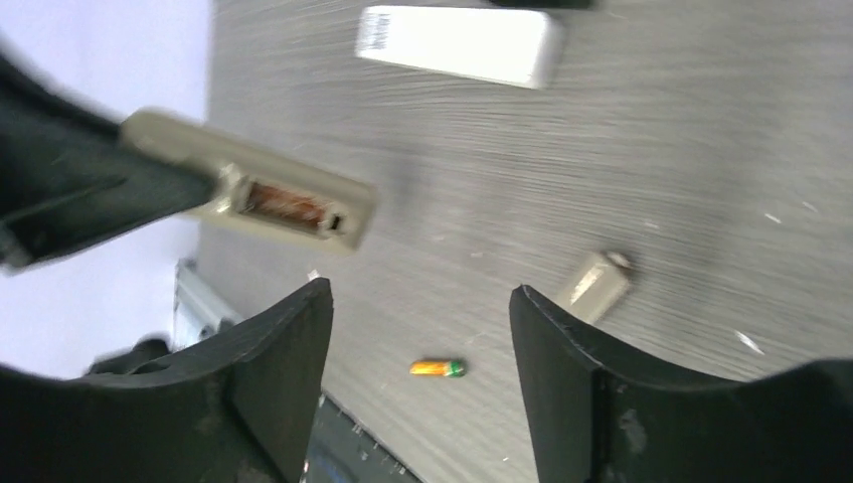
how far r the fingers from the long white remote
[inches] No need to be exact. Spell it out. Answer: six inches
